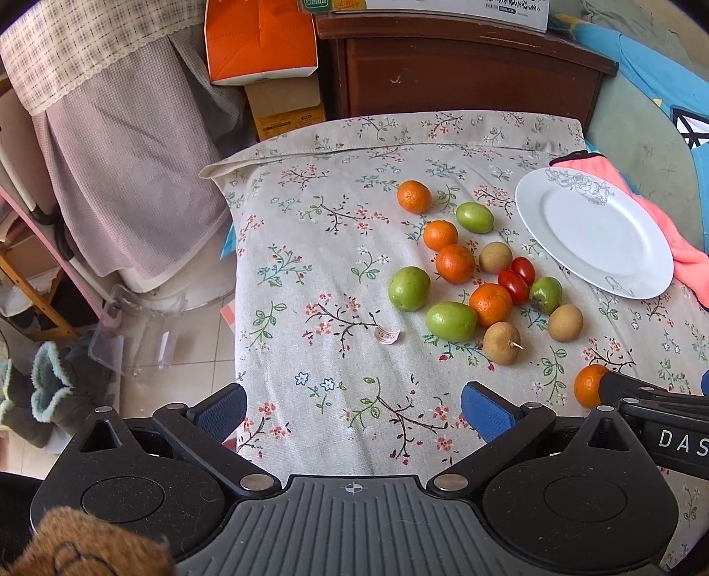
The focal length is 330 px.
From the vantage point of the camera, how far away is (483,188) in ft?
1.081

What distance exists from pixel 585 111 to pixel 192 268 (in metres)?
0.800

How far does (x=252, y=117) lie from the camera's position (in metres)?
0.522

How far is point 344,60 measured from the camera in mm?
344

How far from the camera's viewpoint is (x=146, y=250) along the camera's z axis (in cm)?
47.8

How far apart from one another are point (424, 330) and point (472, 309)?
3.8 cm

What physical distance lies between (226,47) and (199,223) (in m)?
0.313

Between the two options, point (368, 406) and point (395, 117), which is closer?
point (368, 406)

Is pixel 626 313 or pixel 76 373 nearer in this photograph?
pixel 626 313

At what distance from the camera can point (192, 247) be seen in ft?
1.805

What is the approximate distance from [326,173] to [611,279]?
323 mm

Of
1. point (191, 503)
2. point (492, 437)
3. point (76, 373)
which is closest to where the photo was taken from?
point (191, 503)

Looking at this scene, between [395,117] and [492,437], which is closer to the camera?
[492,437]

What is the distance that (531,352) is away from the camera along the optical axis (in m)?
0.217

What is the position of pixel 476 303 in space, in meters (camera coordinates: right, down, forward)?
(0.085, -0.002, 0.223)

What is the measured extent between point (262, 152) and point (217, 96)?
172mm

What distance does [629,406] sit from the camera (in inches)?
3.92

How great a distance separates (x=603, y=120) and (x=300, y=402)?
654mm

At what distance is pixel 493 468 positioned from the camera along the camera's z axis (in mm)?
64

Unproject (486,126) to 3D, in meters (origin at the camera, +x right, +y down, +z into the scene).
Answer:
(0.185, -0.255, 0.394)

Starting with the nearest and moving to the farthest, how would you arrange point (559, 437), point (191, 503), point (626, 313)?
point (191, 503) < point (559, 437) < point (626, 313)

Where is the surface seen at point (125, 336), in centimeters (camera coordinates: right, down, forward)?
(-52.7, 6.9, 62.2)

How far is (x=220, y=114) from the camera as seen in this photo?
451mm
